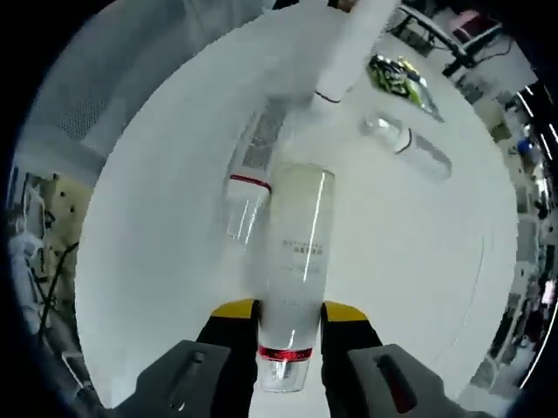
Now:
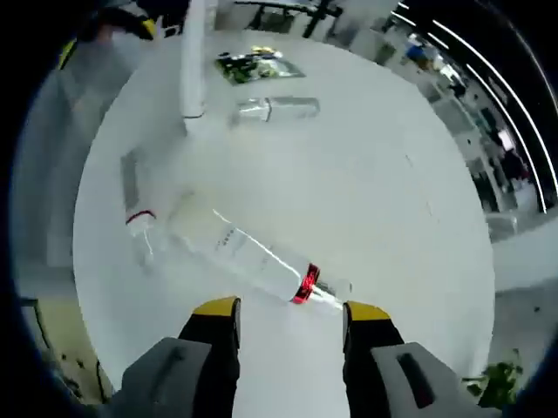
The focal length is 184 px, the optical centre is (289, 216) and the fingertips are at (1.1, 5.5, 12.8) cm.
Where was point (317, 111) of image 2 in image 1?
[447, 177]
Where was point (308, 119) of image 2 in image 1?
[435, 177]
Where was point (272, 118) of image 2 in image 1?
[404, 153]
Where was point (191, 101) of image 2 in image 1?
[334, 82]
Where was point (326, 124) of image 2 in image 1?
[444, 193]
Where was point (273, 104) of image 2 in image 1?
[413, 141]
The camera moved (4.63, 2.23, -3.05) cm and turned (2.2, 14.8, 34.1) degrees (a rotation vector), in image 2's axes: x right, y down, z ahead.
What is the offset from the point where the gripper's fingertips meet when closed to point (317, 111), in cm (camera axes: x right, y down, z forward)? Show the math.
In image 1: (447, 177)
Lens distortion: too large to triangulate
Depth by eye ≈ 23.2 cm
Right of the camera ≈ 4.0 cm
Down from the camera ≈ -15.2 cm
Offset = (right, down, depth) − fingertips = (4.0, -15.2, 23.2) − (1.1, 5.5, 12.8) = (2.9, -20.7, 10.4) cm
Between the fingers? no
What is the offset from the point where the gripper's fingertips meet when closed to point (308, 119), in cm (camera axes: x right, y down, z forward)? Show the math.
In image 1: (435, 177)
Lens distortion: too large to triangulate
Depth by eye ≈ 25.1 cm
Right of the camera ≈ 2.8 cm
Down from the camera ≈ -14.8 cm
Offset = (right, down, depth) − fingertips = (2.8, -14.8, 25.1) − (1.1, 5.5, 12.8) = (1.7, -20.3, 12.3) cm
Between the fingers? no
